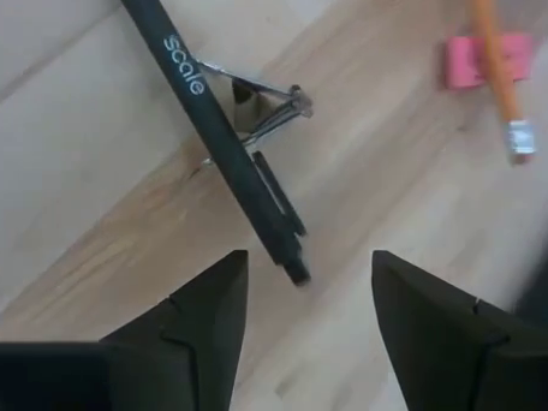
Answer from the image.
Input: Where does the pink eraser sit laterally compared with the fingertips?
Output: 6.8 centimeters to the right
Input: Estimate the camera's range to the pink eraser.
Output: 16.1 centimeters
